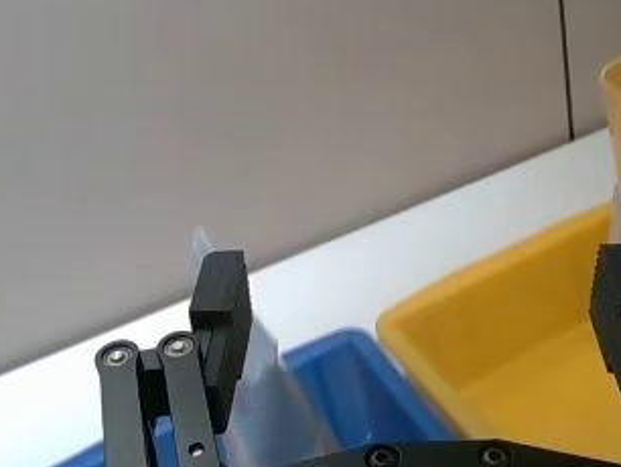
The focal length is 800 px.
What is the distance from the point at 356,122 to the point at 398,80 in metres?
0.04

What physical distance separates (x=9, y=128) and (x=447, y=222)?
31.1cm

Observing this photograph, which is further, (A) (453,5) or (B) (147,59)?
(A) (453,5)

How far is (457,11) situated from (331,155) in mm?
143

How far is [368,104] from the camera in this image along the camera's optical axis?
22.98 inches

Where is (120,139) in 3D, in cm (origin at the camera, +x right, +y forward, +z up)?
(-12.0, 52.0, 6.1)

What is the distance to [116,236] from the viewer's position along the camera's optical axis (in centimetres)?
54.9

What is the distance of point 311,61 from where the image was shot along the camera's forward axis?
1.806 ft

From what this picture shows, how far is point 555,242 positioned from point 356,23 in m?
0.22

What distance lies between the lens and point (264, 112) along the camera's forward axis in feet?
1.82

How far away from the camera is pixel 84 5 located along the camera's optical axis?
474 millimetres

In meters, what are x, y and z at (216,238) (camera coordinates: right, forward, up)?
(-0.066, 0.582, -0.003)

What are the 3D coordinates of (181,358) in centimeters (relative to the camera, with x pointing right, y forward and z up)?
(-2.5, 16.2, -2.4)

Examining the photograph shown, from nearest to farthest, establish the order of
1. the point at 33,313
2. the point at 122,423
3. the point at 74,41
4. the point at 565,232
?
1. the point at 122,423
2. the point at 565,232
3. the point at 74,41
4. the point at 33,313

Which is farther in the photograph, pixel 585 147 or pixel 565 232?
pixel 585 147

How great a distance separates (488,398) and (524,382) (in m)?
0.02

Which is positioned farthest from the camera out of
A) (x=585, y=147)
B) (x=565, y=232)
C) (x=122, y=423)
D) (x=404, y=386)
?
(x=585, y=147)

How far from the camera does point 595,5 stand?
625mm

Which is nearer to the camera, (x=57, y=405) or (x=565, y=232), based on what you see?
(x=565, y=232)

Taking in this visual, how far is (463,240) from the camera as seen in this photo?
58.2 cm

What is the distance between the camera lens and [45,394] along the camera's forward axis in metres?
0.53

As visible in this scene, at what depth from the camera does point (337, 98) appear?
0.57 m

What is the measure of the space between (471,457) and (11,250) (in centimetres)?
45.0
